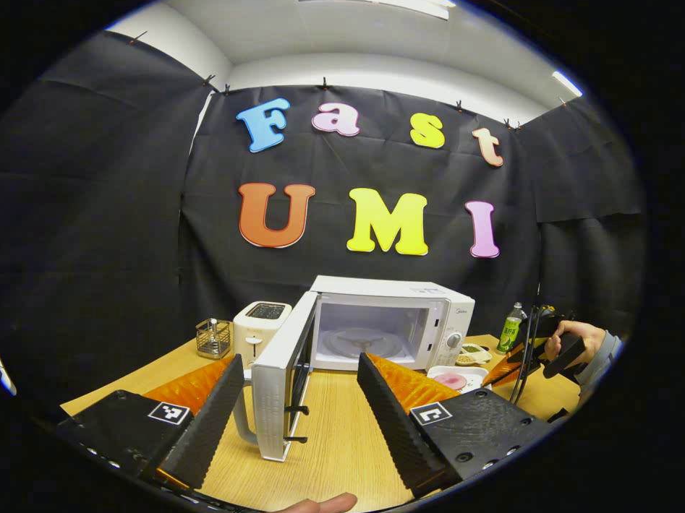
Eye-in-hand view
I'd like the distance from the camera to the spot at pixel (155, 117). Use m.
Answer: 0.499 meters
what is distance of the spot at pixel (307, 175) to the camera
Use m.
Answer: 0.867 meters
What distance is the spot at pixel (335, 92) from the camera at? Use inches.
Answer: 33.6 inches
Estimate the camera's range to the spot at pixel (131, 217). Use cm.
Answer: 52.0 centimeters
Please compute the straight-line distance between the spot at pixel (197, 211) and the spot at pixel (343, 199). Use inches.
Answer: 23.1 inches
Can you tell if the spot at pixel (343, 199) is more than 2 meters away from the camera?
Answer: Nope
